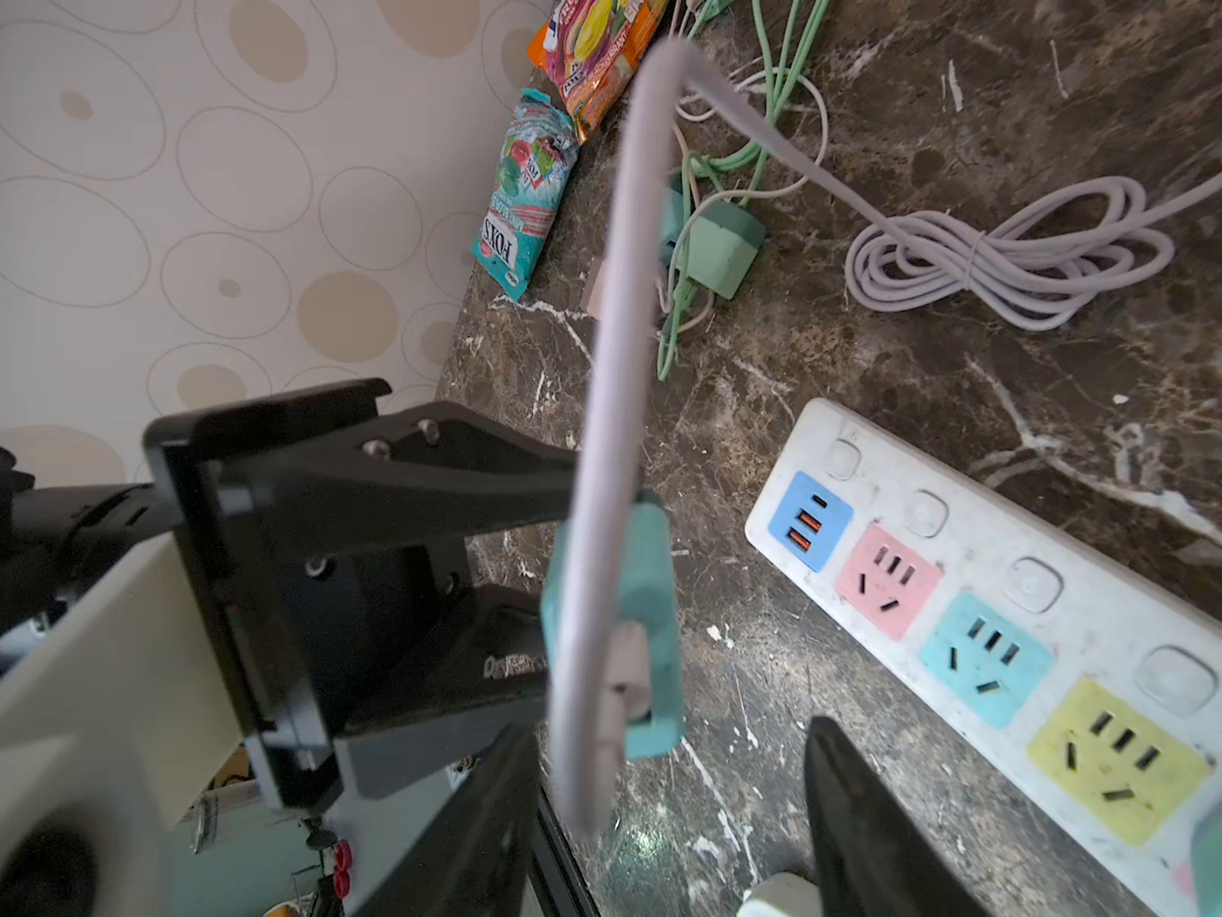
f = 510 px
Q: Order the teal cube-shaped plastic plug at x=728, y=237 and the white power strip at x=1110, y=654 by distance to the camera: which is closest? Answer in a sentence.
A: Of the teal cube-shaped plastic plug at x=728, y=237 and the white power strip at x=1110, y=654, the lower depth value goes to the white power strip.
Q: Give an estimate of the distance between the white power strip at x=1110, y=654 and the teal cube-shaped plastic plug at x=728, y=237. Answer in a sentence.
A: The distance from the white power strip at x=1110, y=654 to the teal cube-shaped plastic plug at x=728, y=237 is 24.7 centimetres.
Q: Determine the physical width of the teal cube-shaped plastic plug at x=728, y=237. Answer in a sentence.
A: To fit around the teal cube-shaped plastic plug at x=728, y=237, the fingers should spread 4.2 centimetres.
